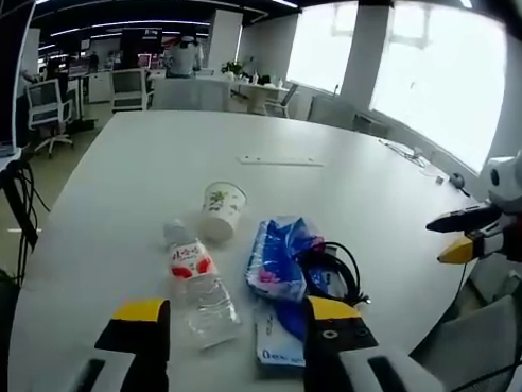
**Is the breadth of the white paper cup near x=224, y=199 smaller than 30 millimeters?
(A) Yes
(B) No**
(B) No

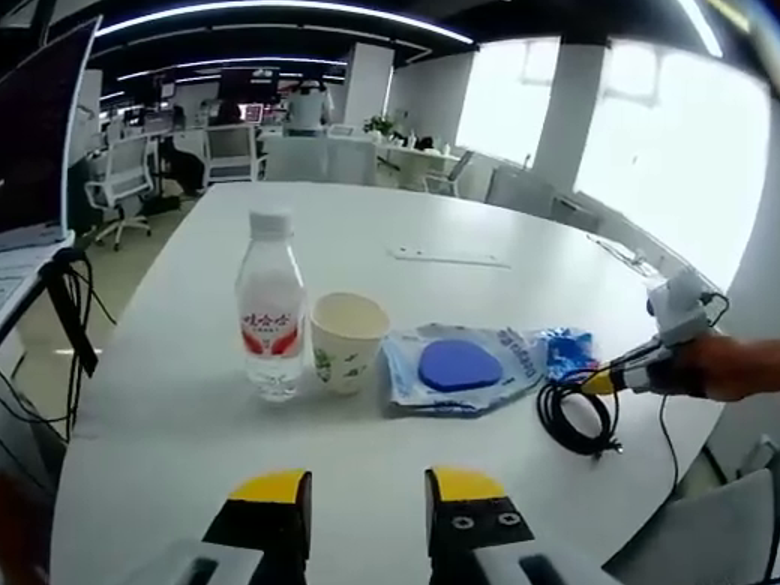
**Is the breadth of the paper cup near x=348, y=321 smaller than 20 millimeters?
(A) No
(B) Yes**
(A) No

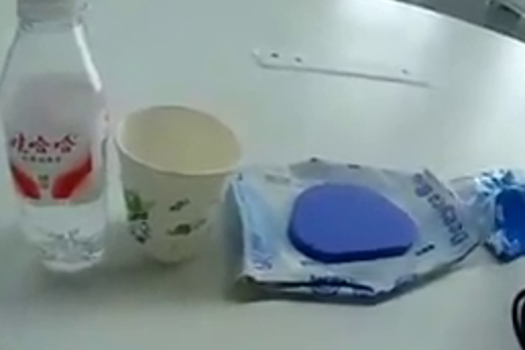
**Is the breadth of the cup near x=180, y=153 smaller than 100 millimeters?
(A) Yes
(B) No**
(A) Yes

